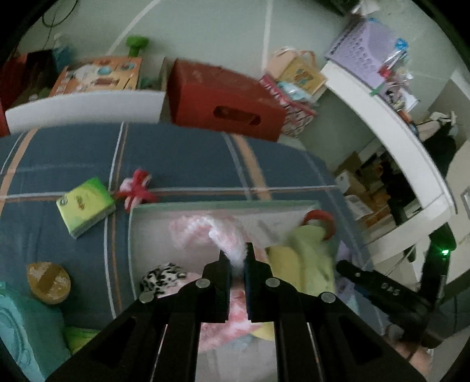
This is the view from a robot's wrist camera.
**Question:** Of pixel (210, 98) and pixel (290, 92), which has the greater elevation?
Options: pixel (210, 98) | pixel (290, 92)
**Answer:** pixel (290, 92)

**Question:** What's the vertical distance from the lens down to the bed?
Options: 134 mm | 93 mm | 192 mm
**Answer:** 192 mm

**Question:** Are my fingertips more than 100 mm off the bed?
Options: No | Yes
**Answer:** No

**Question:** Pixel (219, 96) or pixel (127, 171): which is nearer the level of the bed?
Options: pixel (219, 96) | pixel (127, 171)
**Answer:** pixel (127, 171)

